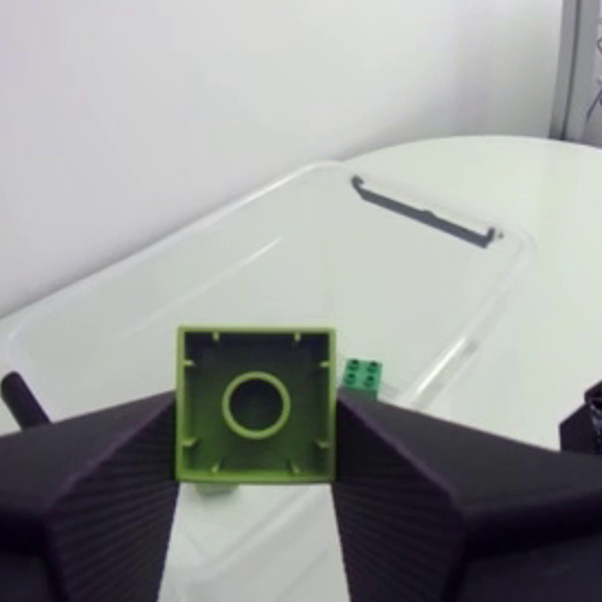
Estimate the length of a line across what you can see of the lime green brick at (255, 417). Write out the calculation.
Real span ≈ 3.2 cm
Edge pixels: (255, 328), (255, 484)
Span in the image = 484 − 328 = 156 px
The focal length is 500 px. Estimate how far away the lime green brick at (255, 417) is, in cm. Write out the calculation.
Depth = focal length × real span / span in the image = 500 × 3.2 / 156 = 10.3 cm
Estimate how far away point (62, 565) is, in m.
0.041
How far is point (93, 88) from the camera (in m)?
0.511
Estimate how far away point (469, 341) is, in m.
0.219
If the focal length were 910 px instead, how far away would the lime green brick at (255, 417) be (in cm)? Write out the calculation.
Depth = focal length × real span / span in the image = 910 × 3.2 / 156 = 18.7 cm
